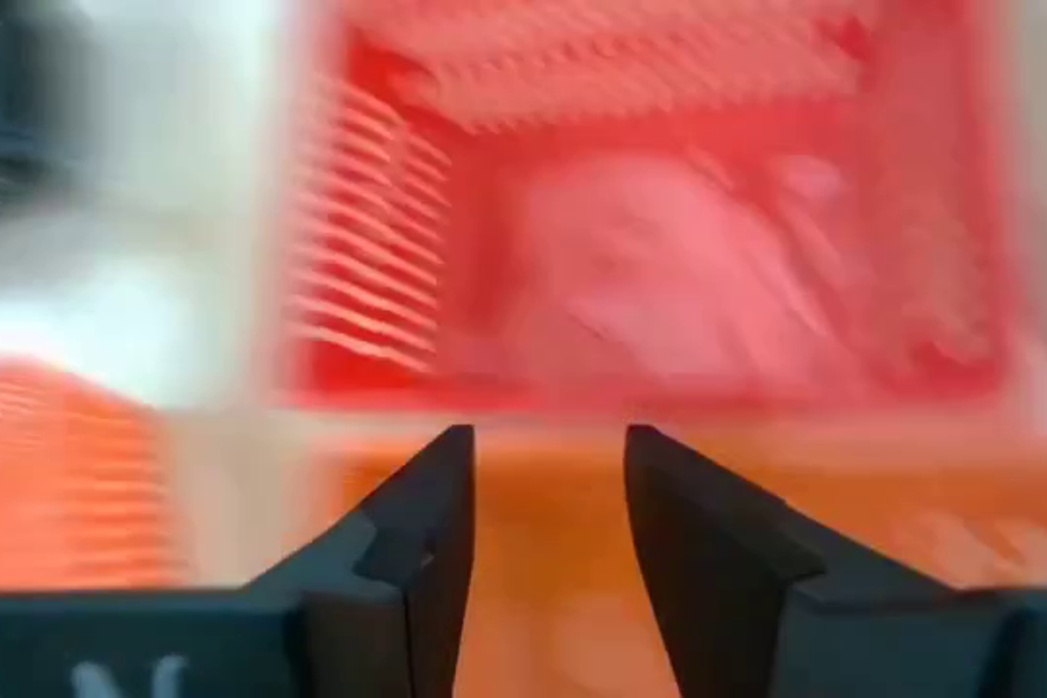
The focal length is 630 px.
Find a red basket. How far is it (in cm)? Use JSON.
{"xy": [656, 210], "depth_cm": 19.4}
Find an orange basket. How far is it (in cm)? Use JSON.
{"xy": [26, 503], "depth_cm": 23.9}
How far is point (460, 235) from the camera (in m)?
0.21
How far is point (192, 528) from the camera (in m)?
0.22
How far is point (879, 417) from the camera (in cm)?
16.4
